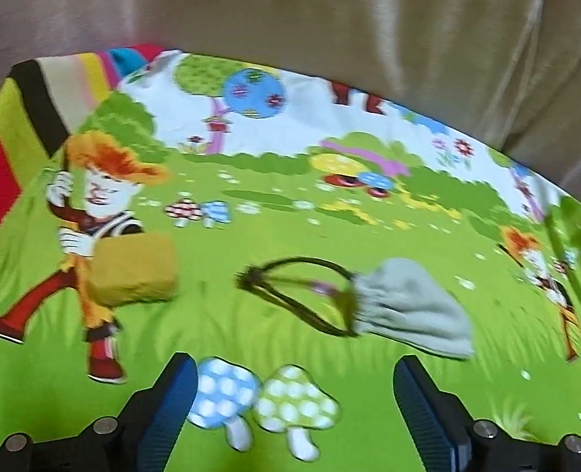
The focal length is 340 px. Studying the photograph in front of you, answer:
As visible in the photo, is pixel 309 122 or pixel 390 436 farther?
pixel 309 122

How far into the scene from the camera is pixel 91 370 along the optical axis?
0.185m

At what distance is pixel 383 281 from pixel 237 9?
1.344 feet

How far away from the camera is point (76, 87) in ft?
0.929

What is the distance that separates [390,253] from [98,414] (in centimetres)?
30.6

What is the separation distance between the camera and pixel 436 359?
10.37 inches

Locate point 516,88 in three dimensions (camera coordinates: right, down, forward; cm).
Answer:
(40.3, -27.7, 47.3)

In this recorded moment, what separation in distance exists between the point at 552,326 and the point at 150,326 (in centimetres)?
46.6

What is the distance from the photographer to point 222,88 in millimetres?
482

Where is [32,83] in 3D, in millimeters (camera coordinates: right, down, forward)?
(-222, -139, 209)

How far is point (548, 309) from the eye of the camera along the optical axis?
36.4 centimetres

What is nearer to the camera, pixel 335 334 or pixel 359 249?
pixel 335 334

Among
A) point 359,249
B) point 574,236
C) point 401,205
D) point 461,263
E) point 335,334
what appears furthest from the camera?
point 574,236

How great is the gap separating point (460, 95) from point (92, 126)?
1.839ft

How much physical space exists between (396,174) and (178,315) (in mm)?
383

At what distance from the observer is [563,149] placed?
525 mm

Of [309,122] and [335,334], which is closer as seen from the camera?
[335,334]

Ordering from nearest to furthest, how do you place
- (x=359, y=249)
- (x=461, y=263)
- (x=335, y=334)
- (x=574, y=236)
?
(x=335, y=334)
(x=359, y=249)
(x=461, y=263)
(x=574, y=236)

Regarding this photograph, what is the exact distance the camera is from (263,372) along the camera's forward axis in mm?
221

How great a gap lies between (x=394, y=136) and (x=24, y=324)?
0.562 meters

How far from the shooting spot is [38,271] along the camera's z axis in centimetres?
20.8

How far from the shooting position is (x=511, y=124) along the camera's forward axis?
1.790ft

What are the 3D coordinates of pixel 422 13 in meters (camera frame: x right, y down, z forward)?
(0.188, -0.328, 0.389)
